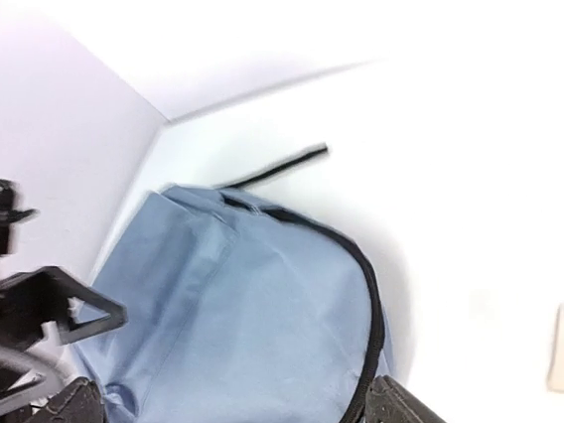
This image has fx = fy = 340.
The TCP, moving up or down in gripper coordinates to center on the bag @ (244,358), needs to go 14 cm down.
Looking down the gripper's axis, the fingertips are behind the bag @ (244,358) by 14 cm.
